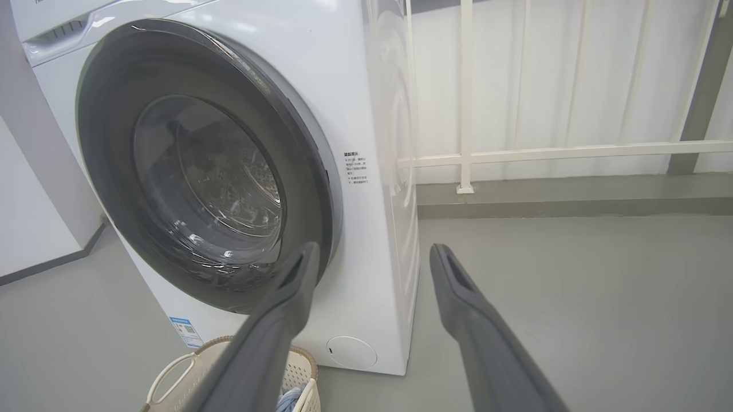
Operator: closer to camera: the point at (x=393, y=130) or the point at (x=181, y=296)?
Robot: The point at (x=393, y=130)
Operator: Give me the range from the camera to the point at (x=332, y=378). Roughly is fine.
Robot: Approx. 25 inches
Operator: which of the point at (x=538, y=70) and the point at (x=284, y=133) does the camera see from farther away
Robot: The point at (x=538, y=70)
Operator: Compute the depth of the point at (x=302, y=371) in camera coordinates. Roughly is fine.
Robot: Approx. 22 inches
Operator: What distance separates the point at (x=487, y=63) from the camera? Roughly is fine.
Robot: Approx. 45 inches
